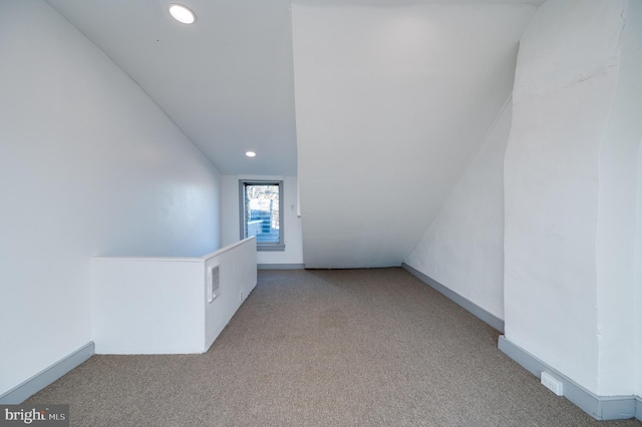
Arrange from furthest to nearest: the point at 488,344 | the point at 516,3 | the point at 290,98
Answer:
the point at 290,98, the point at 488,344, the point at 516,3

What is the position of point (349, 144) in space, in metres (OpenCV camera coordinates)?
(0.30, -0.72, 2.40)

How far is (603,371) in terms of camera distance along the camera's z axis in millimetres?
1236

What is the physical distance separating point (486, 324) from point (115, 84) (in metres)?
4.11

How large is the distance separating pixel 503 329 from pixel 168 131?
4.10 meters

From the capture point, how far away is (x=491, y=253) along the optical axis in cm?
231

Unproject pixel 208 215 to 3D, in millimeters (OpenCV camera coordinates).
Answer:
(-1947, 26, 3957)

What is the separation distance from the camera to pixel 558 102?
1.41m

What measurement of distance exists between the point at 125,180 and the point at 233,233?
2734mm

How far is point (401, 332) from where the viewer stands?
2.19 metres

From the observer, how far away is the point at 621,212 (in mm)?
1231

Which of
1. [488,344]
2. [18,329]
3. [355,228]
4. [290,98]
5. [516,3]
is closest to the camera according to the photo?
[18,329]

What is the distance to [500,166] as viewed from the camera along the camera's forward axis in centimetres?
219

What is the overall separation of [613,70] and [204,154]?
421 centimetres

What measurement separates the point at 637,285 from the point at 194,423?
8.14ft

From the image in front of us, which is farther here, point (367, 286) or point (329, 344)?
point (367, 286)

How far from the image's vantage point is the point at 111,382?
149 centimetres

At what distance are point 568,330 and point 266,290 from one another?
10.1 ft

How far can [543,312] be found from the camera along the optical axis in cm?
151

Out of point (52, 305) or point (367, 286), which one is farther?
point (367, 286)

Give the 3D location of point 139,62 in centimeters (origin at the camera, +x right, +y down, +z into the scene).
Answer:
(-157, -130, 198)

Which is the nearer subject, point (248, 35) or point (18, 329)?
point (18, 329)

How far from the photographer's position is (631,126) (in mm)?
1213
